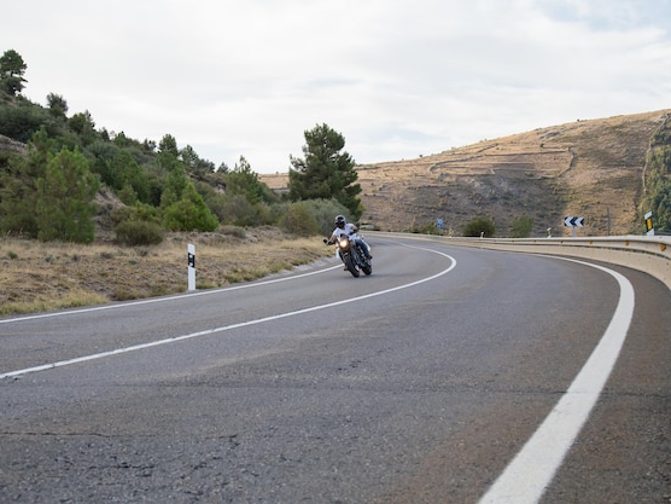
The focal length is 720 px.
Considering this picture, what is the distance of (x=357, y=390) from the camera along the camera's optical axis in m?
5.06

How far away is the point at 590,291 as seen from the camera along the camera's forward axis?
12.1 meters

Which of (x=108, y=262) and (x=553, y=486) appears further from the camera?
(x=108, y=262)

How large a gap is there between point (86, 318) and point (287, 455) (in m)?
7.25

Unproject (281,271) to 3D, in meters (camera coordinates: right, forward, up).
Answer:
(-1.76, 23.67, -0.63)

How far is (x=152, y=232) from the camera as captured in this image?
1268 inches

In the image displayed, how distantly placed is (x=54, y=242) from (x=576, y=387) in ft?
91.4

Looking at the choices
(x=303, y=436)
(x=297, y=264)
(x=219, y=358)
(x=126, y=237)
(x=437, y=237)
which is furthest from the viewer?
(x=437, y=237)

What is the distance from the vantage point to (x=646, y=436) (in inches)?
151

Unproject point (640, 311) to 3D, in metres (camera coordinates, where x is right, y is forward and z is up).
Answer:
(3.97, 9.28, -0.77)

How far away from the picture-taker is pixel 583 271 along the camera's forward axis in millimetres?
18169

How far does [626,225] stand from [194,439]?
76.6m

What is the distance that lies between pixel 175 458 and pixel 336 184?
67378mm

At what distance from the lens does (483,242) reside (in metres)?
53.1

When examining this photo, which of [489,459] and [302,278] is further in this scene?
[302,278]

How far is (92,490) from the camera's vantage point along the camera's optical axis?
3235 millimetres

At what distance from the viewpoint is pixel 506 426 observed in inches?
162

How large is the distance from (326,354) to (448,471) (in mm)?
3217

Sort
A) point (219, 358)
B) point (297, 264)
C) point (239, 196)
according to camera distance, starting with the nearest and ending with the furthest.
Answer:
1. point (219, 358)
2. point (297, 264)
3. point (239, 196)

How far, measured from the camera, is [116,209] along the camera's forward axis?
136 ft

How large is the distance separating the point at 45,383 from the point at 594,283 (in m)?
11.2

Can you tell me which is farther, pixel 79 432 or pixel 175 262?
pixel 175 262

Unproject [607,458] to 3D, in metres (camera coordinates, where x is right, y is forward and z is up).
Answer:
(1.34, 3.50, -1.01)
